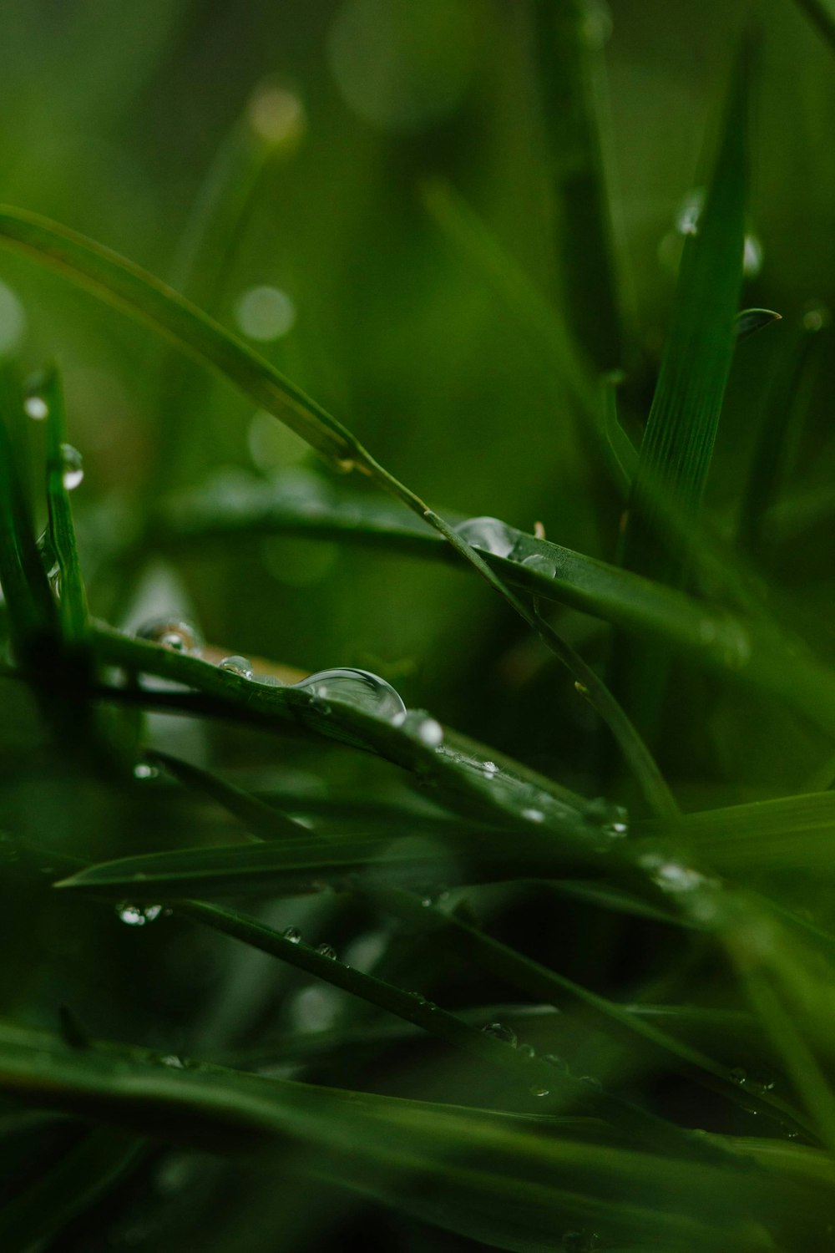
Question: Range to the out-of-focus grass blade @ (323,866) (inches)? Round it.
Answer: The out-of-focus grass blade @ (323,866) sits about 2 inches away.

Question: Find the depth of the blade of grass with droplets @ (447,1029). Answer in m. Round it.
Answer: 0.05 meters.

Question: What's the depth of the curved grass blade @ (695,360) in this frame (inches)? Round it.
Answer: It's about 2 inches away.

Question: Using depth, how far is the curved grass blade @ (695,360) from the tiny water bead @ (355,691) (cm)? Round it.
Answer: Roughly 2 centimeters.

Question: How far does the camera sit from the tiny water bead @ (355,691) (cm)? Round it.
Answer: The depth is 5 centimeters.

